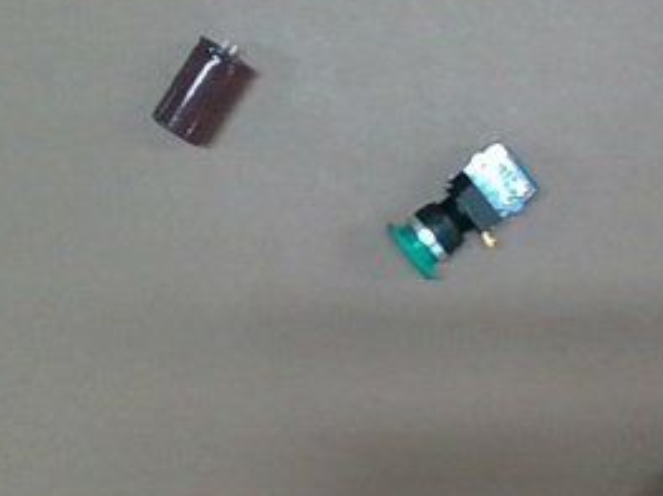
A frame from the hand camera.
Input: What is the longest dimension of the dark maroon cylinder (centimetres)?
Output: Looks like 5.5 centimeters.
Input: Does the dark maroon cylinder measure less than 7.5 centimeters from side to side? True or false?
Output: true
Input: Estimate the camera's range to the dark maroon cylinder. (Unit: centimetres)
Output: Somewhere near 50.6 centimeters.
